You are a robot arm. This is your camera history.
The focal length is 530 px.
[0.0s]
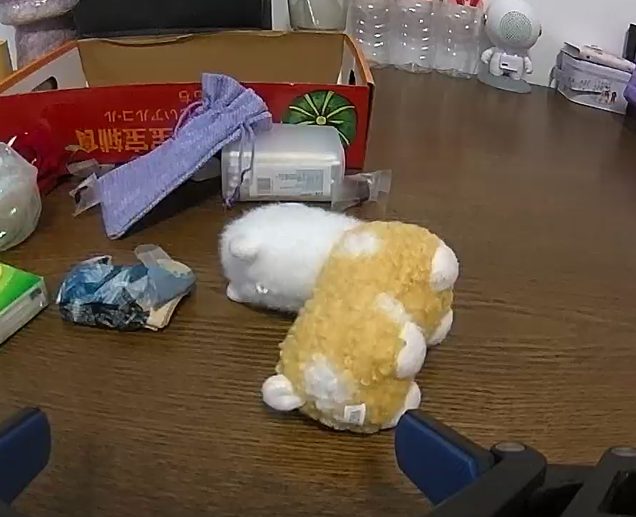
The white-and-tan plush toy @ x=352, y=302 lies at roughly 206 mm from the camera.
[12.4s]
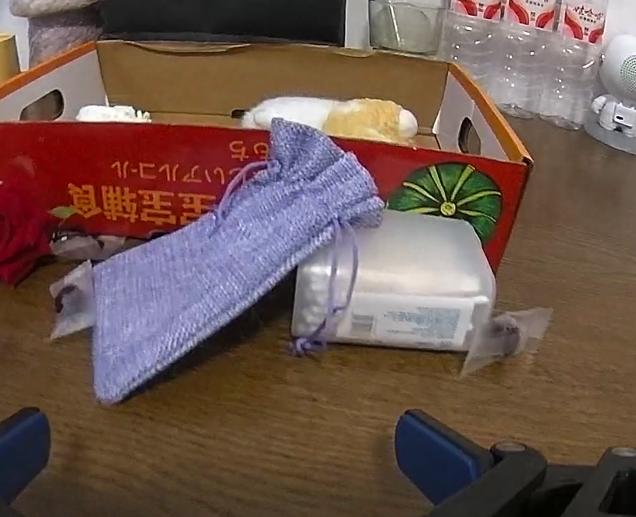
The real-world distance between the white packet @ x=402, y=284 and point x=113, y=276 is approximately 134 mm.
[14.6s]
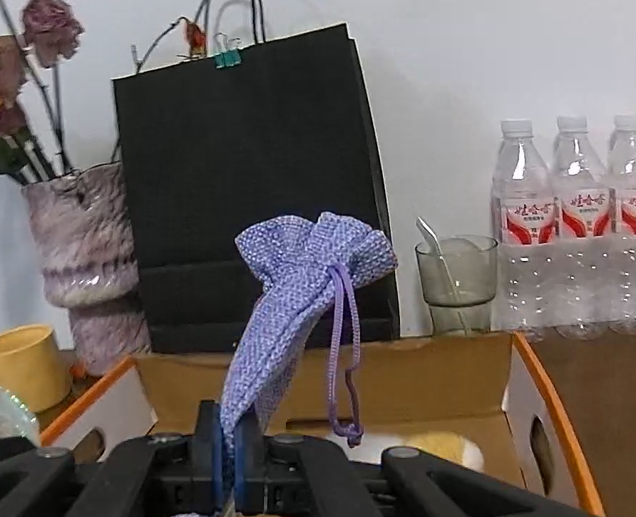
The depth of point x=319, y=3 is 532 mm.
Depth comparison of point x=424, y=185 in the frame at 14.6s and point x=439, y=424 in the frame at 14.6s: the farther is point x=424, y=185 in the frame at 14.6s.
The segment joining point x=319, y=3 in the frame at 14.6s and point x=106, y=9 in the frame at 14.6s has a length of 268 mm.
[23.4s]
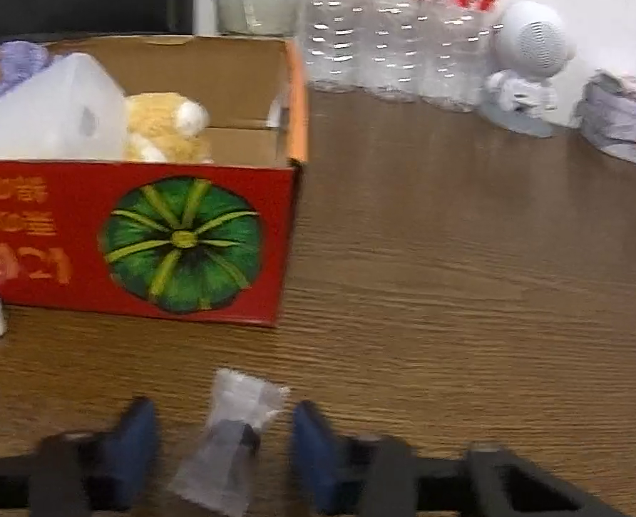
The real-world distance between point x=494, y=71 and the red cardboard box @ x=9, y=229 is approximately 491 mm.
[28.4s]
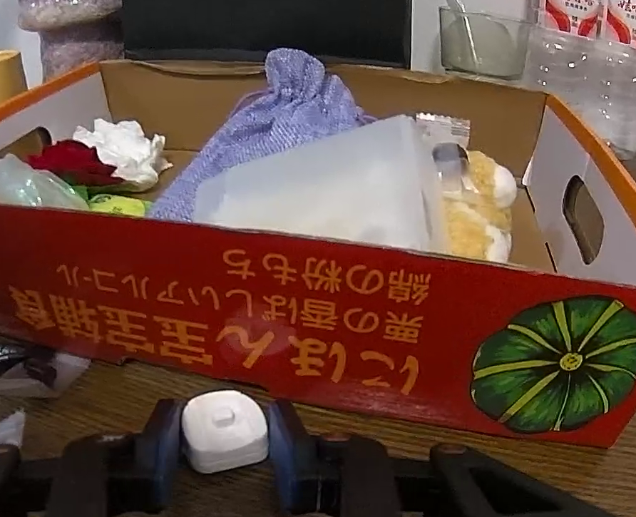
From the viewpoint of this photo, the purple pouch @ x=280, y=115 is 258 mm away.
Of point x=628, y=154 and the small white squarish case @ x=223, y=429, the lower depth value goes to the small white squarish case @ x=223, y=429.
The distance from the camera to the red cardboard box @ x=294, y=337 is 164 mm.
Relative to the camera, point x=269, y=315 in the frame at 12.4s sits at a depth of 242 mm.
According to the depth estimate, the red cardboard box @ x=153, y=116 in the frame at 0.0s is 394 mm from the camera.
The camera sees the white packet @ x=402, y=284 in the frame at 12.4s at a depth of 210 mm.
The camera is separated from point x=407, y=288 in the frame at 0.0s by 220 mm.
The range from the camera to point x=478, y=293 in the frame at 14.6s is 516 mm.
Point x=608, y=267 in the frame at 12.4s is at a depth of 318 mm.
